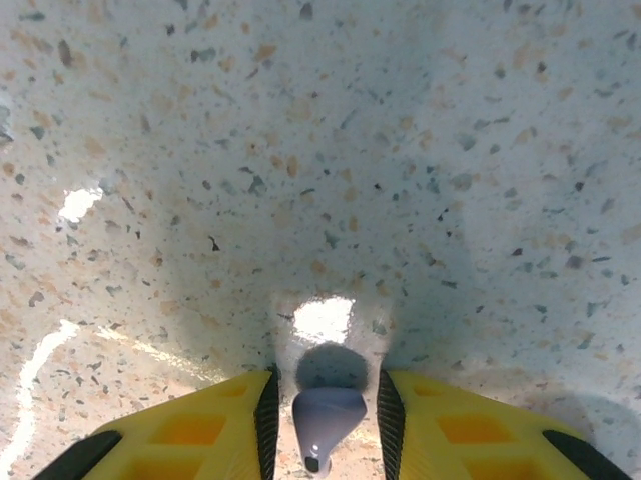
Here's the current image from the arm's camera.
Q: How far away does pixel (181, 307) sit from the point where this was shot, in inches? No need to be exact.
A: 3
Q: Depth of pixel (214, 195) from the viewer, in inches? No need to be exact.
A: 3
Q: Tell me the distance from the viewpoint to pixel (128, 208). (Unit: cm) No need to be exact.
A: 7
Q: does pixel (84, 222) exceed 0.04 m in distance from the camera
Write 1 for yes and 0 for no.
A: 1
